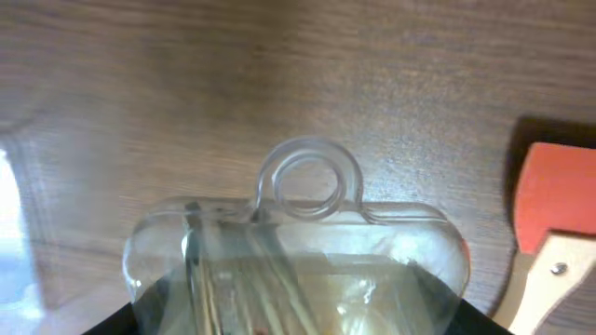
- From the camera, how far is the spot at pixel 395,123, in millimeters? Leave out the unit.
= 175
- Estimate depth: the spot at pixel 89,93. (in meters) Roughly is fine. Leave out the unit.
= 0.18
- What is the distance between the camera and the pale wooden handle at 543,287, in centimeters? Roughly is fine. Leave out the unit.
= 20
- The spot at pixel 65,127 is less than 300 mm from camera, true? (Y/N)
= Y
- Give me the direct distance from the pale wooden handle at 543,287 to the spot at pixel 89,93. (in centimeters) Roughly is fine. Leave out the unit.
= 31
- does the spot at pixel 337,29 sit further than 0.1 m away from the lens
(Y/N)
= Y
